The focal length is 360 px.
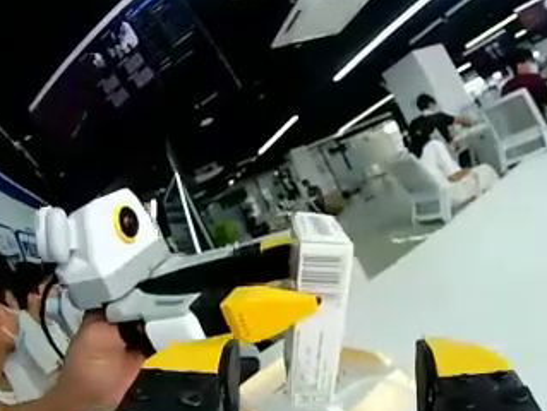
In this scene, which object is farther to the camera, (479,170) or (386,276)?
(479,170)

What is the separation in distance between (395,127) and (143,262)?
532.2 cm

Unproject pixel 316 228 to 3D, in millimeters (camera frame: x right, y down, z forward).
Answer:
(24, 13, 204)

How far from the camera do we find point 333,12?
128.02 inches

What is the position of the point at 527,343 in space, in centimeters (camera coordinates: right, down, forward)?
(24.2, 14.3, 27.5)

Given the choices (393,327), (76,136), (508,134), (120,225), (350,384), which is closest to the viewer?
(120,225)

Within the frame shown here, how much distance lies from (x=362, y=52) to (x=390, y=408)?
4906 millimetres

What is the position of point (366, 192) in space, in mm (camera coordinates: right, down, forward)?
(1327, -180, 5098)

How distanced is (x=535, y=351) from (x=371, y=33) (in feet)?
15.70

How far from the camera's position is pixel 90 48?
75.8cm

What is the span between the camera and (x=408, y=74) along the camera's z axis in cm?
462.4

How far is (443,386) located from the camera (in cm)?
7.2

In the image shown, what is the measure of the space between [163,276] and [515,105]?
2648 millimetres

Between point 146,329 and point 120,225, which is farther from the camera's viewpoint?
point 120,225

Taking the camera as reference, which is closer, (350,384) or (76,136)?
(350,384)

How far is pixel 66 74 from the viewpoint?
31.63 inches

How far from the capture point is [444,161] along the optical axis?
2.43m

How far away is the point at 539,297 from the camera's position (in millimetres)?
330

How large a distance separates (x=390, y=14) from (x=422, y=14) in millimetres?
620

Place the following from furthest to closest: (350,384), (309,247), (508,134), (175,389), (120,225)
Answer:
(508,134)
(350,384)
(120,225)
(309,247)
(175,389)

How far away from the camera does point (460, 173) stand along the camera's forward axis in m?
2.40

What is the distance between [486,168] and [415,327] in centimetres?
239.4

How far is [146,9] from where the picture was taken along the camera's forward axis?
694 mm
